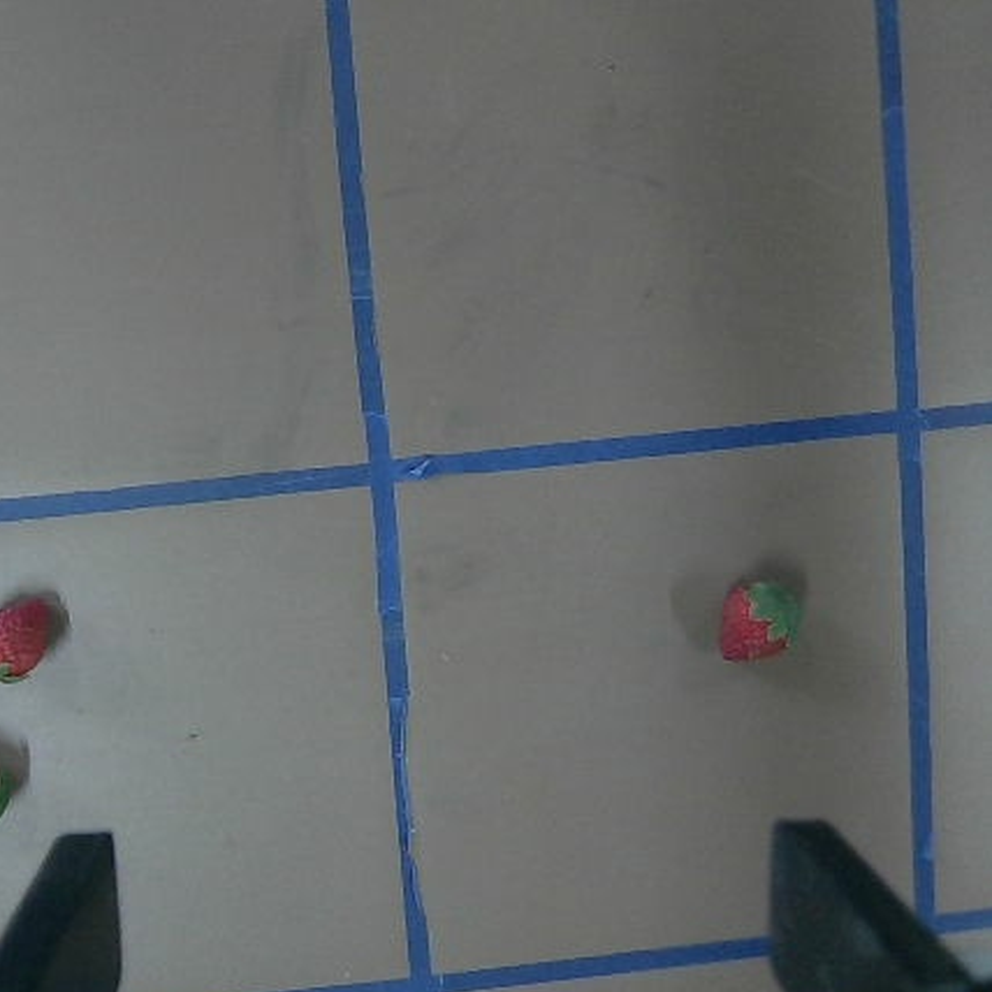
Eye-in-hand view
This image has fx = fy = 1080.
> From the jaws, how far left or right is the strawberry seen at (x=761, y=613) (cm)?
15.6 centimeters to the right.
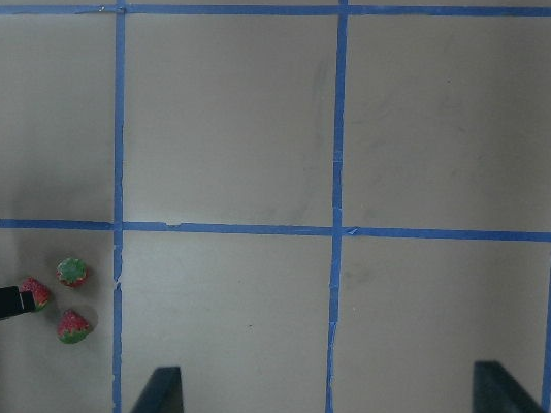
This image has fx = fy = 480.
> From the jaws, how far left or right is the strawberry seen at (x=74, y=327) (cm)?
24.9 centimeters to the left.
